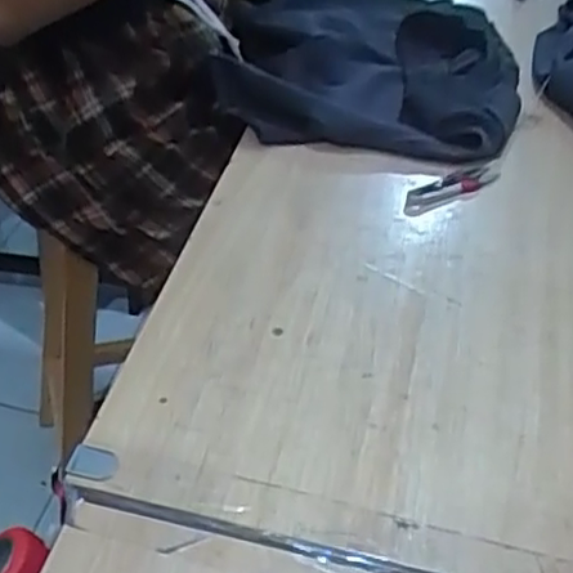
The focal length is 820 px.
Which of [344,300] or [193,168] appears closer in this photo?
[344,300]

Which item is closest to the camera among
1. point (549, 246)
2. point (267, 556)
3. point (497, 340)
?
point (267, 556)

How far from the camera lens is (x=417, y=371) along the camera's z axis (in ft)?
1.801

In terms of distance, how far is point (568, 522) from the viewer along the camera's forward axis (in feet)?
1.525

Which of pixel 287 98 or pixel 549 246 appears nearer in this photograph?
pixel 549 246

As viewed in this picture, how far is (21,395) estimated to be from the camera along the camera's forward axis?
1527mm

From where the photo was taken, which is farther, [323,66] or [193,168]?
[323,66]

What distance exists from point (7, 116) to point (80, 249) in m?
0.151

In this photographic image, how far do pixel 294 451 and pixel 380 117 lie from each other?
369mm

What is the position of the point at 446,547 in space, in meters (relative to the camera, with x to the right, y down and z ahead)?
(0.087, 0.142, 0.448)

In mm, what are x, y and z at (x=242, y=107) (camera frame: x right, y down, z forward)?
(-45, -183, 849)

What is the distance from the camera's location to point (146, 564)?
16.68 inches

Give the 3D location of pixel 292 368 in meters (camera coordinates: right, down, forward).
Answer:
(0.004, 0.055, 0.542)

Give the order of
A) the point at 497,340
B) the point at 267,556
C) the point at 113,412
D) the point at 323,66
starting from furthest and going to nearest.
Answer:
the point at 323,66 → the point at 497,340 → the point at 113,412 → the point at 267,556

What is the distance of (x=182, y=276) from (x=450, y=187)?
0.255 meters

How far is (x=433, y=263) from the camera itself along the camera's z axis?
64.4 cm

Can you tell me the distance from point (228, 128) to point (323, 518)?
1.537 ft

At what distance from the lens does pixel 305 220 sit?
2.181ft

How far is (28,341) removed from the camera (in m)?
1.626

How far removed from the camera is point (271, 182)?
718 millimetres

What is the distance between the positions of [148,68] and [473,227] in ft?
1.252

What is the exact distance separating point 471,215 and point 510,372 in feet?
0.594

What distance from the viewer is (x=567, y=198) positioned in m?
0.722
